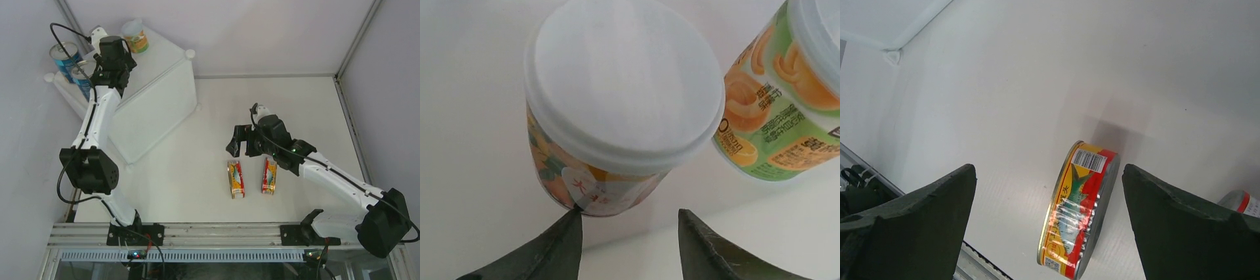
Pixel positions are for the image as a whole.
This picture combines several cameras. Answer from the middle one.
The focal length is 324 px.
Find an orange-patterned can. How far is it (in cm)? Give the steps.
Location: (623, 102)
Edge pixels: (542, 25), (673, 167)
Apparent size = sqrt((673 - 542)**2 + (167 - 25)**2) = 193 px
Actual size ~ 5.3 cm
Distance from the camera = focal length * actual size / apparent size = 324 * 5.3 / 193 = 8.9 cm
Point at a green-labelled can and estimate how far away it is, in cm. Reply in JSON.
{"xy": [814, 69], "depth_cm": 11.7}
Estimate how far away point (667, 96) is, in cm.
9.2
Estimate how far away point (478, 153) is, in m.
0.152
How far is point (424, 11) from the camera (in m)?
0.165
